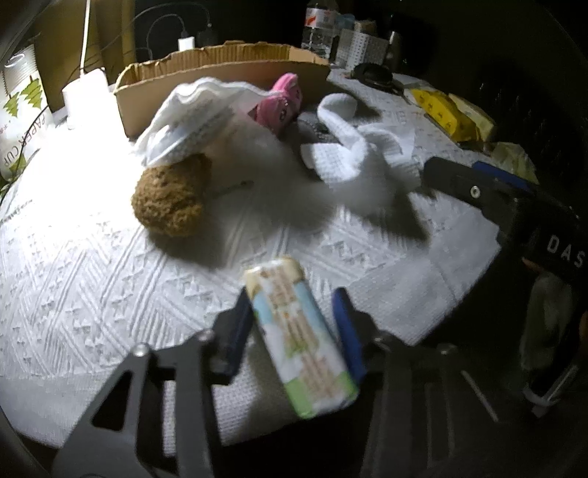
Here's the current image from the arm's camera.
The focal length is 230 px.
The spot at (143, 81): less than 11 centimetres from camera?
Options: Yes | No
No
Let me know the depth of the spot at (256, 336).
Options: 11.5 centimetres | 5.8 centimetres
11.5 centimetres
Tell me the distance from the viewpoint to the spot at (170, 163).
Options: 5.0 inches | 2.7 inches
5.0 inches
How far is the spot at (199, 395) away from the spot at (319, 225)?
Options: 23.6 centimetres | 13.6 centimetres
13.6 centimetres
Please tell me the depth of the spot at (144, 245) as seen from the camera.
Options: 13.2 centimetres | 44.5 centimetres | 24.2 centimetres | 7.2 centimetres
13.2 centimetres
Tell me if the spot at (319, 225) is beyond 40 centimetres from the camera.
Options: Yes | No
No
